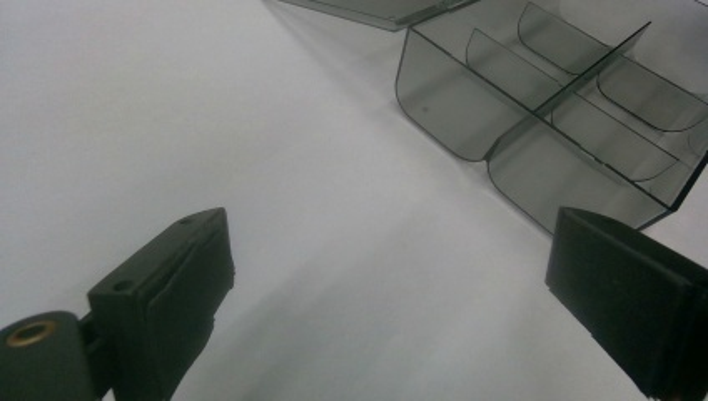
So is the surface at (545, 331) further from the camera than 30 centimeters, would you say?

Nope.

Estimate how far from the lens the surface at (555, 57) is. Answer in centimeters. Number only.

24.1

Give the depth of the surface at (520, 19) relative to the camera. Answer in centimeters. Number only.

23.3

depth of the surface at (359, 243)
Answer in centimeters. Number only.

14.9

Quick one: depth of the surface at (563, 194)? Answer in centimeters. Number only.

14.5

Let me know the depth of the surface at (448, 228). Answer in centimeters. Number only.

15.8

Let me know the depth of the surface at (216, 136). Answer in centimeters. Number only.

17.0

